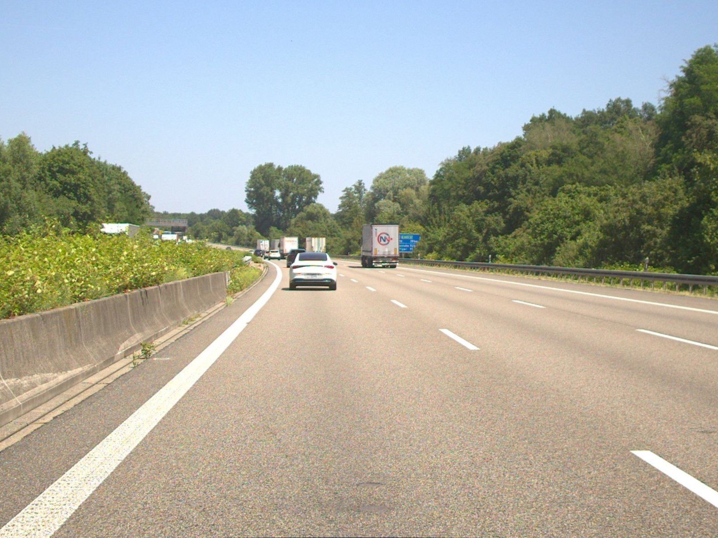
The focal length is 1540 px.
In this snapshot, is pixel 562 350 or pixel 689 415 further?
pixel 562 350

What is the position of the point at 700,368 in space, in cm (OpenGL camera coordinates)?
(441, -128, -1994)

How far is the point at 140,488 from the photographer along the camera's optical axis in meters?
9.91

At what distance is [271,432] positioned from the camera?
507 inches

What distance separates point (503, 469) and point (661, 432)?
105 inches

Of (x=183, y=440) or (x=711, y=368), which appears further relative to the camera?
(x=711, y=368)

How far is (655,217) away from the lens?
259 feet

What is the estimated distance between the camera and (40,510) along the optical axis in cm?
898

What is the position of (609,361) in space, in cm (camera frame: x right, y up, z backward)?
(342, -125, -2103)

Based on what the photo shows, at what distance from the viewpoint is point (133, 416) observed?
46.2 ft

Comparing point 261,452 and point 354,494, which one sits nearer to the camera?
point 354,494

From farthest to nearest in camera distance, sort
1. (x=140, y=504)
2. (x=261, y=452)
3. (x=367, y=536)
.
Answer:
(x=261, y=452) > (x=140, y=504) > (x=367, y=536)

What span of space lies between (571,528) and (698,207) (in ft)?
203

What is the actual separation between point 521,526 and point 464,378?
965cm

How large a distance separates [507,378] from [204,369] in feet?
13.0

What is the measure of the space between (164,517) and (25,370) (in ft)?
20.0

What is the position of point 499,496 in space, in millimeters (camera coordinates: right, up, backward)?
(882, -1422, -9660)

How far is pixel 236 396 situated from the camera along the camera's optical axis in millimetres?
15989

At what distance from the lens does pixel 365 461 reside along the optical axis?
36.9 feet

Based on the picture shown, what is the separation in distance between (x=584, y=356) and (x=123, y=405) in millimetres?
9086

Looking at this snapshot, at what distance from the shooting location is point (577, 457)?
1144 centimetres

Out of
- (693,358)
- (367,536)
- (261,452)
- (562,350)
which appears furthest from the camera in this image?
(562,350)

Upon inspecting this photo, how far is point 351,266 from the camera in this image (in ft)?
188
